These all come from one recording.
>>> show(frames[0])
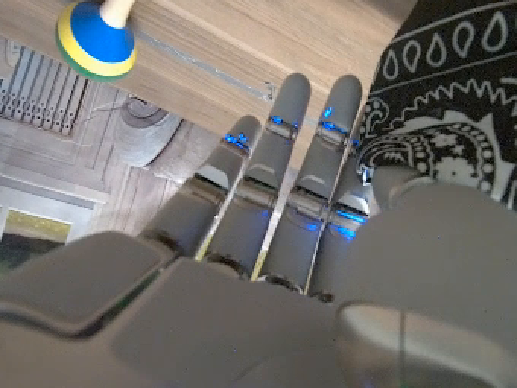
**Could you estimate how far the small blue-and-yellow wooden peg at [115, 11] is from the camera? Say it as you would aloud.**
twenty-five centimetres

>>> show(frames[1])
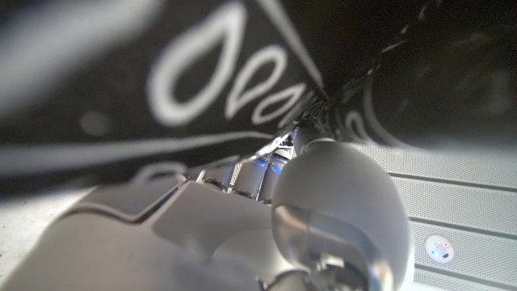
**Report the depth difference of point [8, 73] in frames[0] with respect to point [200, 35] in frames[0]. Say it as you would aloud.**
twenty-nine centimetres

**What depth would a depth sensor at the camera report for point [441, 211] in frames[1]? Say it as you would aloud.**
ninety centimetres

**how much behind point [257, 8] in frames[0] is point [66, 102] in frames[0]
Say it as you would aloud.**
thirty-seven centimetres

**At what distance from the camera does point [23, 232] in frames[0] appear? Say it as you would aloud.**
fifty-nine centimetres

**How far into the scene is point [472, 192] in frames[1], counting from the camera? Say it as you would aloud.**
ninety centimetres

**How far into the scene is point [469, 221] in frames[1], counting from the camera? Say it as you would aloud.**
eighty-seven centimetres

